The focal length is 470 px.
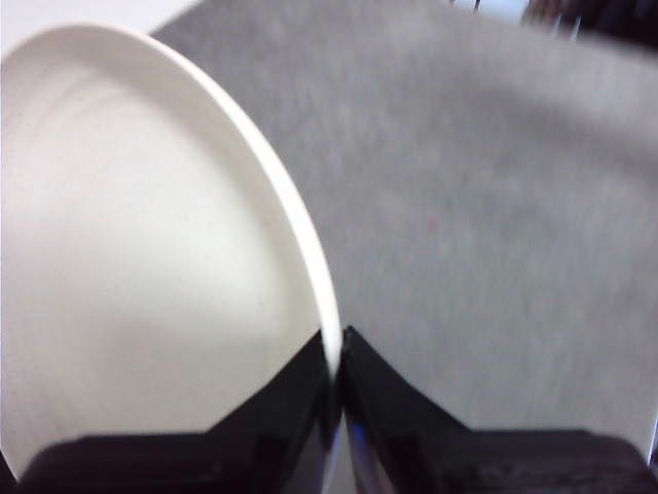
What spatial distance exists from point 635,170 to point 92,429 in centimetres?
61.3

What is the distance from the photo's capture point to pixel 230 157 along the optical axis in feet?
0.468

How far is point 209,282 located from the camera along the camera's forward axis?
0.153 m

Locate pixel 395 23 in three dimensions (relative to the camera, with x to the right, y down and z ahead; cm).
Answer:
(9.3, -35.7, 74.6)

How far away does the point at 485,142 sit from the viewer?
590 mm

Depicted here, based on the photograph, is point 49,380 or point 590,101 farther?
point 590,101

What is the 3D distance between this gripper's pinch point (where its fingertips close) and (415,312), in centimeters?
33.9

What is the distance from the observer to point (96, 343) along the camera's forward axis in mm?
180

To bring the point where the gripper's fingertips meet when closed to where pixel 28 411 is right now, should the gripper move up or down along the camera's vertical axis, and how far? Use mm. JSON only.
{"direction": "down", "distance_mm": 41}

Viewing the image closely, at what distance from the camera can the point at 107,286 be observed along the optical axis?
0.569 feet

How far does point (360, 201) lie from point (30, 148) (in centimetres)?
39.3

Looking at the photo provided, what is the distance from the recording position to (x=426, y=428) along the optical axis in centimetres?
7.9

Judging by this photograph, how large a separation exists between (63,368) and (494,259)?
41.2cm

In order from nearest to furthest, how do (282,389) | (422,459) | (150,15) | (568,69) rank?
1. (422,459)
2. (282,389)
3. (568,69)
4. (150,15)

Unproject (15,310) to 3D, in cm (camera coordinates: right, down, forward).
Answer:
(-13.1, 2.6, 19.2)

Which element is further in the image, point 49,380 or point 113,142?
point 49,380

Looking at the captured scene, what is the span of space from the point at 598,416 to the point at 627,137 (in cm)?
36.8

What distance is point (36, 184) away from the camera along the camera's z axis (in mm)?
178

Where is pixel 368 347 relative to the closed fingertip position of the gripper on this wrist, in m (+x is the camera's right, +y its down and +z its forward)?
(0.008, -0.002, -0.018)

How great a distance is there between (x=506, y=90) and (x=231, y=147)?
60.3cm

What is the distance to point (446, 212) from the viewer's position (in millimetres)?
529

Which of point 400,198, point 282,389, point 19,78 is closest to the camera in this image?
point 282,389

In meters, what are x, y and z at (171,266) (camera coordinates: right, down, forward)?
(-0.056, 0.006, 0.159)

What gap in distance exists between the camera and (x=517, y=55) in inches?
27.30

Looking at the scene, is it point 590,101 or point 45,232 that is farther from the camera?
point 590,101

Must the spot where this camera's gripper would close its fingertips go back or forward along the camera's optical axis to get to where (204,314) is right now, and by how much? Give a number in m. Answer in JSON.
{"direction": "forward", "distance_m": 0.023}

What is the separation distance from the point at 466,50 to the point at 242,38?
1.127 ft
